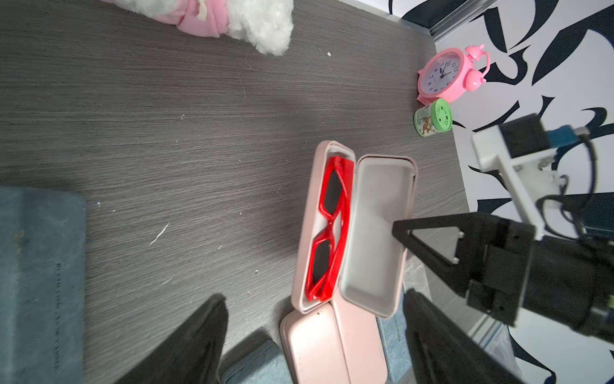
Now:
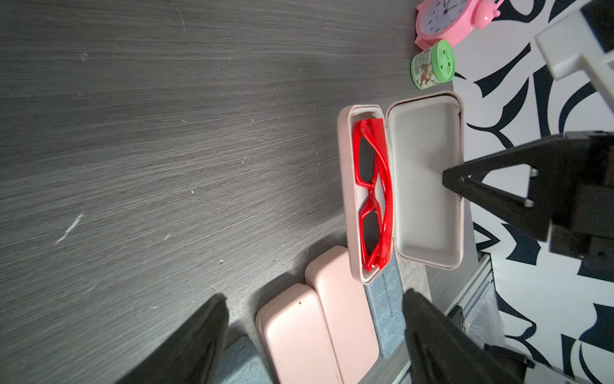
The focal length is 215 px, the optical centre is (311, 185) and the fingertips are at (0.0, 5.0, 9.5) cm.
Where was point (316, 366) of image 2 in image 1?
[330, 375]
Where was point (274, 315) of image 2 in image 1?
[295, 322]
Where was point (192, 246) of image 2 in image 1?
[236, 256]
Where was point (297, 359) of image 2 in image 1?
[314, 365]
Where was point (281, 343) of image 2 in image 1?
[301, 349]
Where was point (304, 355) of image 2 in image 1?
[320, 363]
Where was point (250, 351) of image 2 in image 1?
[277, 351]
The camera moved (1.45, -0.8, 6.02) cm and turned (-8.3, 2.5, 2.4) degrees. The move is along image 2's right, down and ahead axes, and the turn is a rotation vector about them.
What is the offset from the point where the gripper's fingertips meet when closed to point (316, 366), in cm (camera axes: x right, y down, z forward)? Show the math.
Match in image 1: (330, 375)
Lens distortion: small
With the camera's turn undone = (330, 375) rotated by (8.3, -2.5, -2.4) degrees = (326, 324)
Parallax in y = 324 - 366 = -42 px
Pixels from centre = 324 - 185 = 139 px
Depth = (focal length * move down - pixels from centre * move ahead) / parallax = (215 * (-0.8) - 139 * 6.02) / (-42) = (-172 - 836.78) / (-42) = -1008.78 / (-42) = 24.0 cm
Right of the camera: about 0.5 cm
Down from the camera: about 19.0 cm
Offset = (right, down, depth) - fingertips = (0.5, 19.0, 24.0) - (0.0, 5.0, 9.5) = (0.5, 14.0, 14.5) cm
Between the fingers? no
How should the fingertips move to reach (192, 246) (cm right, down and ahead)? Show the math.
Match in image 1: (236, 256)
Lens distortion: small
With the camera's turn undone = (236, 256) rotated by (8.3, -2.5, -2.4) degrees = (231, 227)
Parallax in x = 231 - 192 = 39 px
Pixels from centre = 231 - 311 = -80 px
Depth = (focal length * move right - pixels from centre * move ahead) / parallax = (215 * 1.45 - (-80) * 6.02) / 39 = (311.75 - (-481.6)) / 39 = 793.35 / 39 = 20.3 cm
Right of the camera: about -11.3 cm
Down from the camera: about 5.5 cm
Offset = (right, down, depth) - fingertips = (-11.3, 5.5, 20.3) - (0.0, 5.0, 9.5) = (-11.3, 0.5, 10.8) cm
Between the fingers? no
